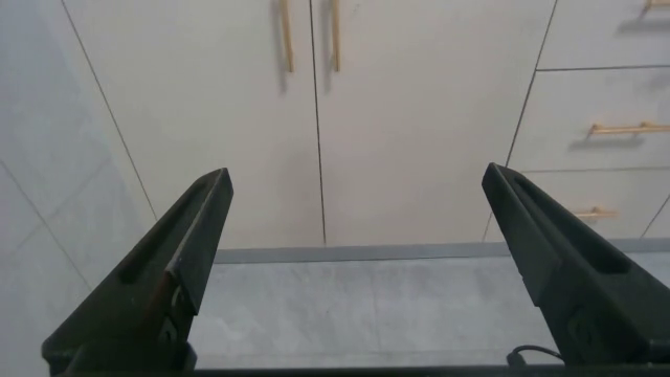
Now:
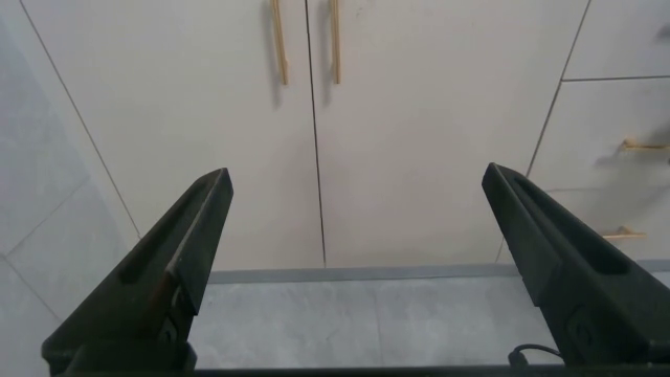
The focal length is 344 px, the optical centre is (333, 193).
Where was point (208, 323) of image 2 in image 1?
[216, 297]
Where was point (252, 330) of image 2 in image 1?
[258, 304]
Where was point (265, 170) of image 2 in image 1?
[271, 151]
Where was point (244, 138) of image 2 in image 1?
[253, 122]
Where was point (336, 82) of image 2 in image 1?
[336, 70]
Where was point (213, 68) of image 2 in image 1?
[227, 58]
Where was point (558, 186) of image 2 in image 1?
[537, 168]
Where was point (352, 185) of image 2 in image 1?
[350, 167]
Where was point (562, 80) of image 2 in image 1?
[536, 70]
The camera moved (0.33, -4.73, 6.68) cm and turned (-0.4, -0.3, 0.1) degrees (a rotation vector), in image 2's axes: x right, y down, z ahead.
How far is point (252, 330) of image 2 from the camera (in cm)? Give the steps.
Same point in image 1: (258, 304)
Lens distortion: small
Without the rotation = (258, 304) rotated by (0.4, 0.3, -0.1) degrees = (260, 301)
Parallax in y = 301 - 330 = -29 px
Pixels from centre = 301 - 193 = 108 px
Depth = (focal length * move down - pixels from centre * move ahead) / parallax = (344 * (-4.73) - 108 * 6.68) / (-29) = (-1627.12 - 721.44) / (-29) = -2348.56 / (-29) = 81.0 cm
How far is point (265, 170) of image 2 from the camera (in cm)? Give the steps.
Same point in image 1: (271, 151)
Lens distortion: small
Without the rotation = (271, 151) rotated by (0.4, 0.3, -0.1) degrees = (273, 149)
Parallax in y = 149 - 170 = -21 px
Pixels from centre = 149 - 193 = -44 px
Depth = (focal length * move down - pixels from centre * move ahead) / parallax = (344 * (-4.73) - (-44) * 6.68) / (-21) = (-1627.12 - (-293.92)) / (-21) = -1333.2 / (-21) = 63.5 cm
